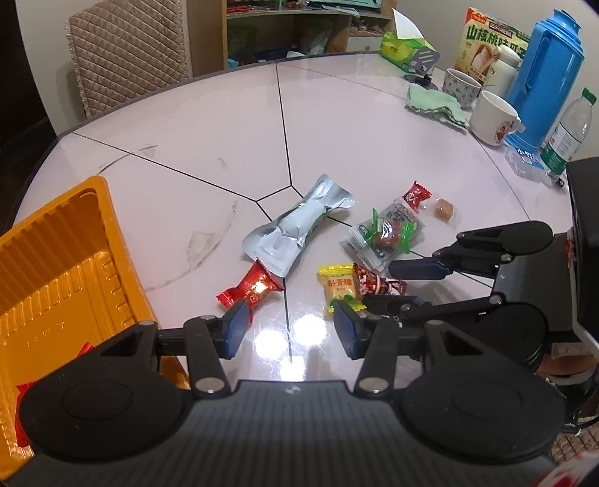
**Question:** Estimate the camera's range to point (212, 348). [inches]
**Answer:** ~3.2 in

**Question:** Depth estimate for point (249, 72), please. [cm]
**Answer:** ~48.6 cm

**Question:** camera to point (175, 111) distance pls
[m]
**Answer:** ~0.385 m

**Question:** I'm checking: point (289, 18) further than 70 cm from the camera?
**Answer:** Yes

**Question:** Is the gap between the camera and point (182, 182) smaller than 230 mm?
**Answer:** No

